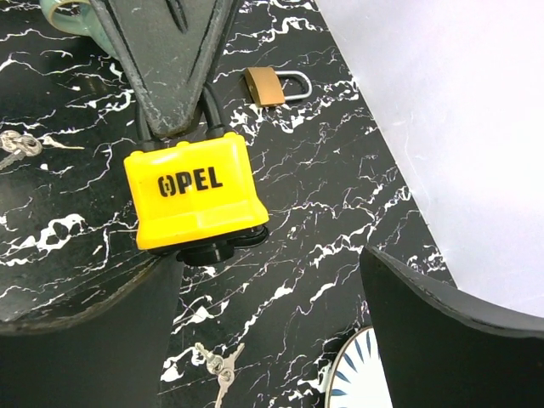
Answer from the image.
- If a horizontal line swept down the image from its top edge, which would it touch first, the key located at column 225, row 378 or the yellow padlock located at column 197, row 203?
(1) the key (2) the yellow padlock
- (2) the yellow padlock
- If you spun the picture half a turn, which of the yellow padlock located at column 197, row 203 or the key located at column 225, row 378 would sit lower in the frame?
(1) the key (2) the yellow padlock
- (2) the yellow padlock
- Would packing the key located at column 225, row 378 away shrink the tally of items right of the gripper in the camera's view?
(1) no (2) yes
- (1) no
- If someone wants to set a spoon beside the key located at column 225, row 378 on the side opposite the gripper, which side, left or right, in the camera's view should they use?
(1) right (2) left
- (2) left
